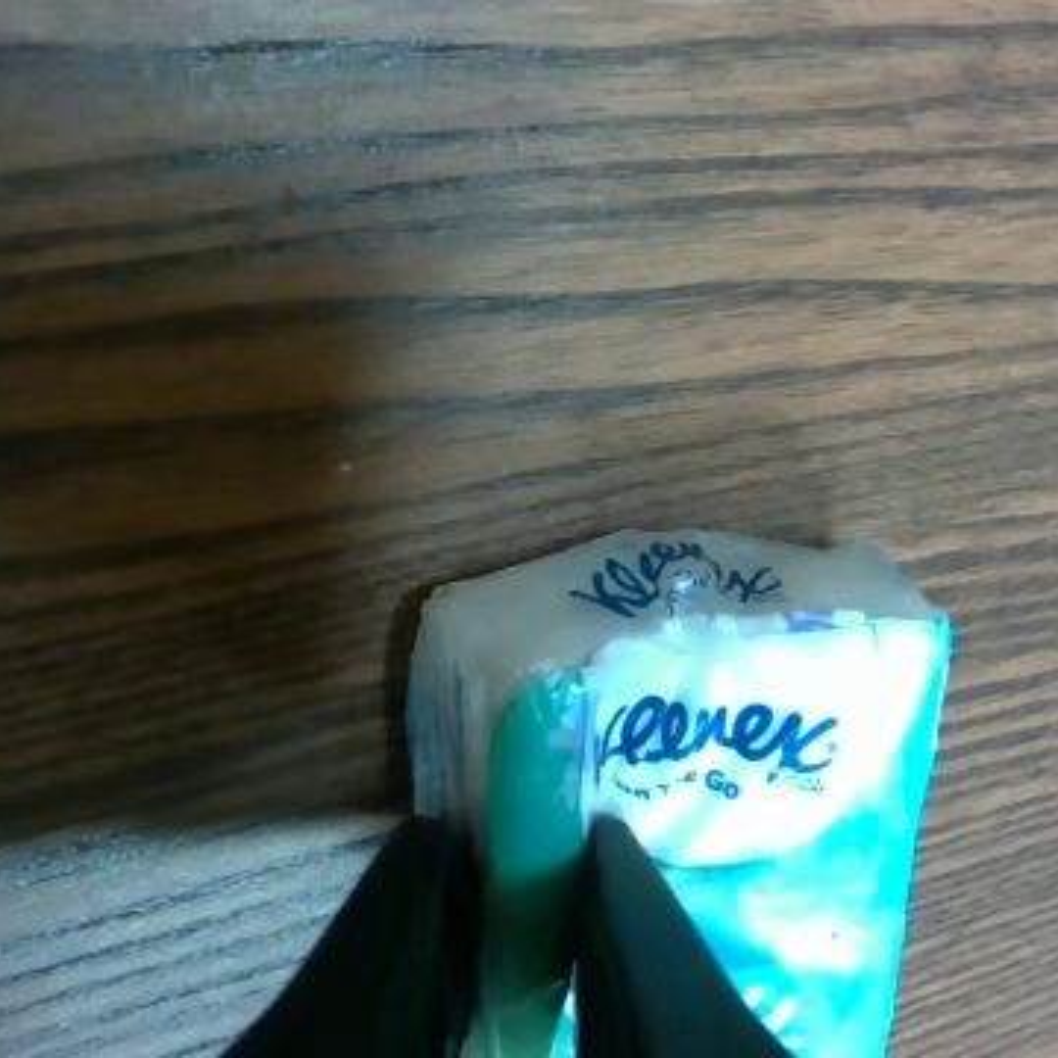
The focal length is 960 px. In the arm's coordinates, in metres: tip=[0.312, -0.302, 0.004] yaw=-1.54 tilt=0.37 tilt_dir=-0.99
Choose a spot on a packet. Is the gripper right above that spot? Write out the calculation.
Packet: at (683, 680)
Going straight down, the gripper lands at: (496, 868)
Offset right in the picture ≈ 0.016 m
Offset up in the picture ≈ 0.022 m
Picture right, in the arm's axes = (cos(yaw), sin(yaw)) = (cos(-1.54), sin(-1.54)) = (0.031, -1.000)
Picture up, in the arm's axes = (-sin(yaw), cos(yaw)) = (1.000, 0.031)
Move = offset right × picture right + offset up × picture up = 0.016 × (0.031, -1.000) + 0.022 × (1.000, 0.031) = (0.022, -0.015) m
Target = tip + move = (0.312, -0.302) + (0.022, -0.015) = (0.334, -0.317) m
Length of the move = √(0.022² + (-0.015)²) = 0.027 m
Lined up (within 0.02 m)? 0.027 ≥ 0.02, so no
